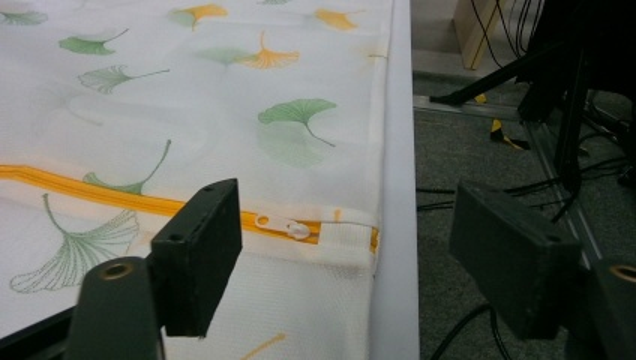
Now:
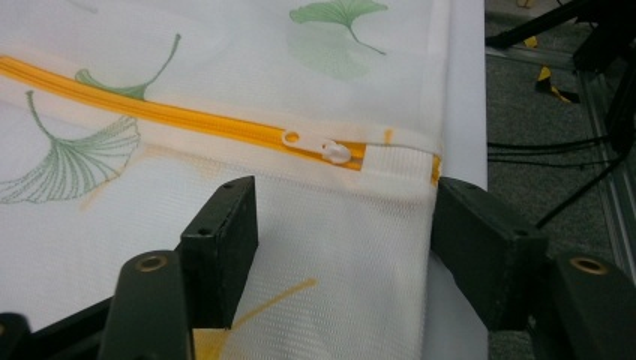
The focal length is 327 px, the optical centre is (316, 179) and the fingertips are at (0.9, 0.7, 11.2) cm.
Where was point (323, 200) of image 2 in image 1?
[289, 270]
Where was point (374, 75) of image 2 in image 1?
[326, 164]
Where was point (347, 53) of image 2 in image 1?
[305, 146]
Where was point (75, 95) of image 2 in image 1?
[84, 194]
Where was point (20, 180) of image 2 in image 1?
[38, 272]
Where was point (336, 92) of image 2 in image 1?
[297, 180]
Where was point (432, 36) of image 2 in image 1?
[371, 129]
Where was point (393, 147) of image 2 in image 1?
[341, 224]
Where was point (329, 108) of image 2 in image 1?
[292, 193]
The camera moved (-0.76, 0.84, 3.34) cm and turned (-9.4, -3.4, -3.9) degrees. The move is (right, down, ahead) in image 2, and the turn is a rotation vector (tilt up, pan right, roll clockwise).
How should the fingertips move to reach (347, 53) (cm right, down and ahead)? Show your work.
Same point in image 1: (305, 146)
Lens distortion: small
Without the rotation = (305, 146) rotated by (9.4, 3.4, 3.9) degrees = (329, 90)
Parallax in y = 90 - 53 = 37 px
Pixels from centre = 90 - 179 = -89 px
Depth = (focal length × move down - pixels from centre × move ahead) / parallax = (327 × 0.84 - (-89) × 3.34) / 37 = (274.68 - (-297.26)) / 37 = 571.94 / 37 = 15.5 cm
Right of the camera = (x - centre x) × depth / focal length = (347 - 316) × 15.5 / 327 = 1.5 cm
Down from the camera = (y - centre y) × depth / focal length = (53 - 179) × 15.5 / 327 = -6.0 cm
Offset = (right, down, depth) - fingertips = (1.5, -6.0, 15.5) - (0.9, 0.7, 11.2) = (0.6, -6.7, 4.3) cm
Between the fingers? no
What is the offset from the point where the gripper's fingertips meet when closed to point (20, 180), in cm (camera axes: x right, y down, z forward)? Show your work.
Same point in image 1: (38, 272)
Lens distortion: small
Without the rotation = (38, 272) rotated by (9.4, 3.4, 3.9) degrees = (73, 196)
Parallax in x = 73 - 20 = 53 px
Pixels from centre = 73 - 316 = -243 px
Depth = (focal length × move right - pixels from centre × move ahead) / parallax = (327 × (-0.76) - (-243) × 3.34) / 53 = (-248.52 - (-811.62)) / 53 = 563.1 / 53 = 10.6 cm
Right of the camera = (x - centre x) × depth / focal length = (20 - 316) × 10.6 / 327 = -9.6 cm
Down from the camera = (y - centre y) × depth / focal length = (180 - 179) × 10.6 / 327 = 0.0 cm
Offset = (right, down, depth) - fingertips = (-9.6, 0.0, 10.6) - (0.9, 0.7, 11.2) = (-10.5, -0.7, -0.6) cm
Between the fingers? no
